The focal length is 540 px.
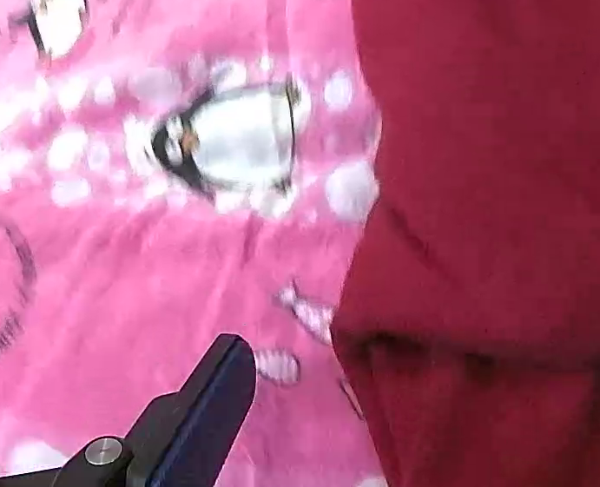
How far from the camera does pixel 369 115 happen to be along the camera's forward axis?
0.167m

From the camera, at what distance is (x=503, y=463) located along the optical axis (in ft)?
0.356

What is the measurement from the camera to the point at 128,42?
18.0cm

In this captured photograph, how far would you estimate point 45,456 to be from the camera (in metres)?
0.117

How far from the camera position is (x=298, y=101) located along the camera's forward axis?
0.558ft

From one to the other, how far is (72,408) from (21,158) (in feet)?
0.322

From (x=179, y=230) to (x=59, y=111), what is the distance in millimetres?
75

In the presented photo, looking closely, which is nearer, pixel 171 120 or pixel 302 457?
pixel 302 457

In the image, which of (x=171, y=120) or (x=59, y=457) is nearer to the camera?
(x=59, y=457)

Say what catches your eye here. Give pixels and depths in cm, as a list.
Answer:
- pink penguin blanket (73, 184): 16.8 cm

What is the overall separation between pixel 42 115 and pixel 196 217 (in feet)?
0.272

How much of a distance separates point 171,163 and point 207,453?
10.5 cm

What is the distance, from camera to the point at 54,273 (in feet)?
0.474

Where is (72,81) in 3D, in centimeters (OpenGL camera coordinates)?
(-8.9, 5.8, -18.5)

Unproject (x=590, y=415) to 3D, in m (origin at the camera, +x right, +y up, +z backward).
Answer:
(0.068, -0.044, -0.112)

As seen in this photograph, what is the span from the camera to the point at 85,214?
15.8cm

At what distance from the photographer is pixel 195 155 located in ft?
0.569
